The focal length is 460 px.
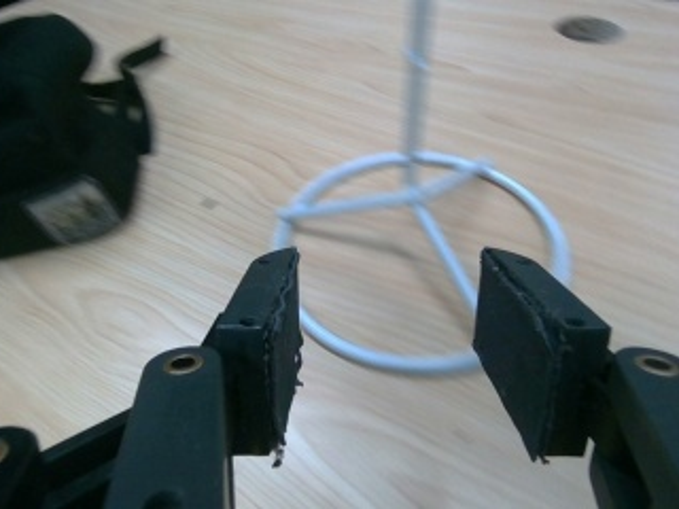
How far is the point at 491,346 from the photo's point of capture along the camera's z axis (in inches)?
3.71

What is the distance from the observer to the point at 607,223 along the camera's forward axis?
220mm

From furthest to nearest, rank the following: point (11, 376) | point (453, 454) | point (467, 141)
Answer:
1. point (467, 141)
2. point (11, 376)
3. point (453, 454)

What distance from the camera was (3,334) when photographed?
0.206m

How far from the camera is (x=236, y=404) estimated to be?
0.074 metres

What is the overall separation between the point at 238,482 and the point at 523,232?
0.164 meters

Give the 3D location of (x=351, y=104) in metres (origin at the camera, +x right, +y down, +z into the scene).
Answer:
(0.008, -0.101, 0.310)

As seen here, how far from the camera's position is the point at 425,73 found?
32.8cm

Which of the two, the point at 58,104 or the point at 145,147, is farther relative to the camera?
the point at 145,147

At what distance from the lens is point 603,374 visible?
7.0 centimetres

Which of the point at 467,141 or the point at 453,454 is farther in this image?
the point at 467,141

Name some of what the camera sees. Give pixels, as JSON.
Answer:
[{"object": "ring", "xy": [421, 264]}]

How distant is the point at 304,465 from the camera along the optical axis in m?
0.157

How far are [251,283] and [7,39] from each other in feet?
0.887

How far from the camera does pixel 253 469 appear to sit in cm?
15.8

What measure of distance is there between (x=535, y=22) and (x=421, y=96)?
0.511 ft

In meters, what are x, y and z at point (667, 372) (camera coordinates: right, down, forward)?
(0.046, 0.017, 0.064)

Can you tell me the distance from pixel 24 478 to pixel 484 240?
0.200 meters
